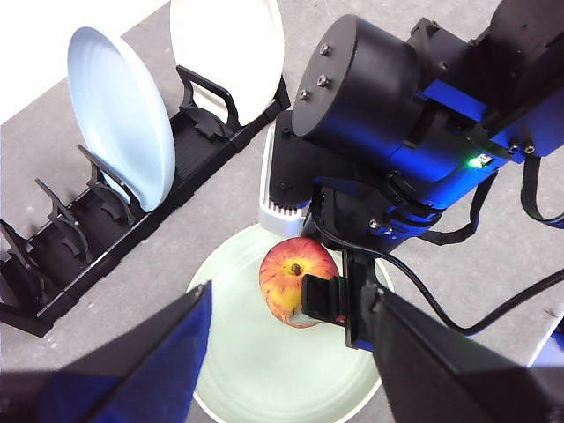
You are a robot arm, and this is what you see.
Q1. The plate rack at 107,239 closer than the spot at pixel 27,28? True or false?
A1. True.

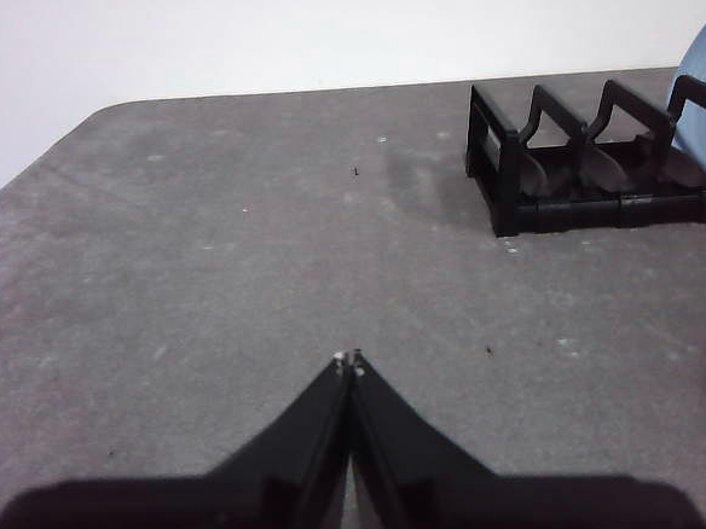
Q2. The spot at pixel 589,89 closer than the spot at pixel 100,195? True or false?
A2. False.

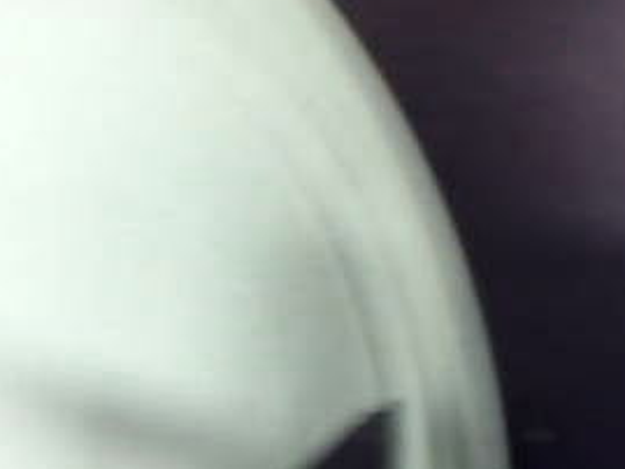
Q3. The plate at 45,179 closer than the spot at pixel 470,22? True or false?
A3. False.

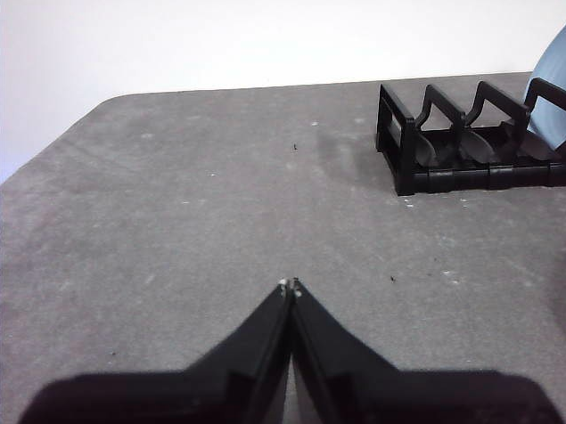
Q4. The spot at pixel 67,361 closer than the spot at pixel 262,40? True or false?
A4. True.

